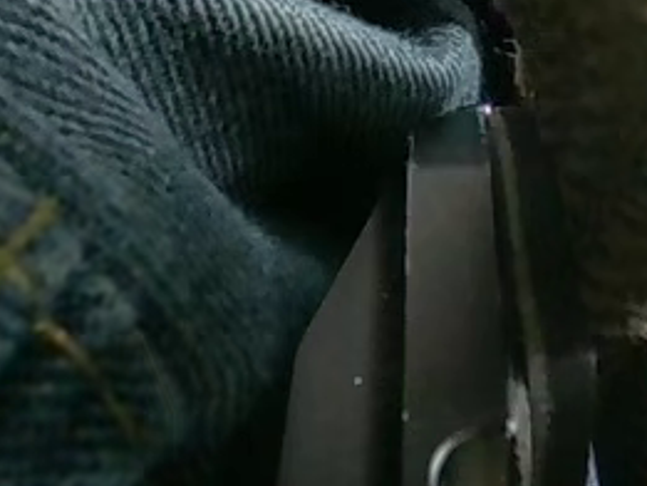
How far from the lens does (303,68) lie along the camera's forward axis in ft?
0.27

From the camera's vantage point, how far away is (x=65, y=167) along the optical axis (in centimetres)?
6.7

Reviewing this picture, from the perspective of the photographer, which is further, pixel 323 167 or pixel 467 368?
pixel 323 167

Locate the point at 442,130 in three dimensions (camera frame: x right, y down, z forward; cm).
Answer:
(1.0, -1.0, 8.2)

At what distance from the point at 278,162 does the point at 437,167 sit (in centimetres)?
1.6

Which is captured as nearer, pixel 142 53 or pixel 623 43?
pixel 623 43

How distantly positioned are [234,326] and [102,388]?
11mm

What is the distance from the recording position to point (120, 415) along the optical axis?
0.07m

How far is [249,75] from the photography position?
81 millimetres

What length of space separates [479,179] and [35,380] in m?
0.03

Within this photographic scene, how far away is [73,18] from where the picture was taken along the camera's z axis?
0.234 feet

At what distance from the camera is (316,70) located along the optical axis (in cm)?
8.4

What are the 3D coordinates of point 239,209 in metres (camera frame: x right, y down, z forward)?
(-0.007, -0.003, 0.082)

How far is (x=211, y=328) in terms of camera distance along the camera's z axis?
0.236 ft

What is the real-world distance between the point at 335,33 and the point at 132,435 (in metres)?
0.04

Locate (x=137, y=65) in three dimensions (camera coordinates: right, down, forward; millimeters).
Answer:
(-14, -14, 75)

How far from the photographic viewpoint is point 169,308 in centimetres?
6.9

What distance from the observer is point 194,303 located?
0.07 m

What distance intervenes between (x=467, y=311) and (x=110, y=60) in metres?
0.03

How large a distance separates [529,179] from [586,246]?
1.1cm

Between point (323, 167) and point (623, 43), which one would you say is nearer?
point (623, 43)
